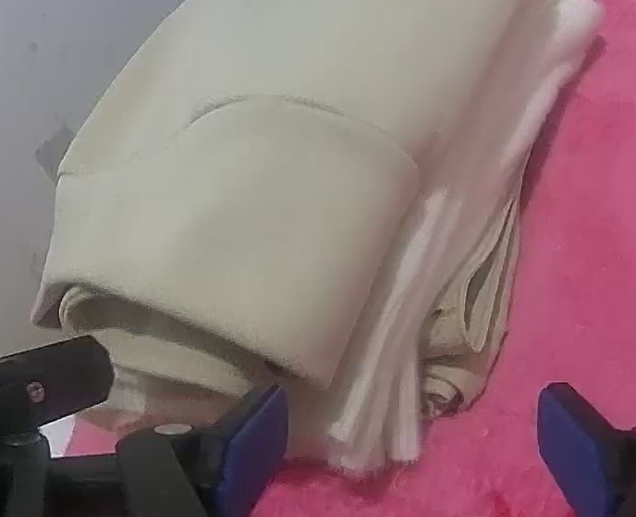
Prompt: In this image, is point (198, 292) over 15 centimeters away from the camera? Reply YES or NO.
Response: YES

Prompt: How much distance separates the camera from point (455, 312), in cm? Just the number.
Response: 26.6

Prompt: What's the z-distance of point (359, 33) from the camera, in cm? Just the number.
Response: 25.1

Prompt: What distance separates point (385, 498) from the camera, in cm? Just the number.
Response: 26.7

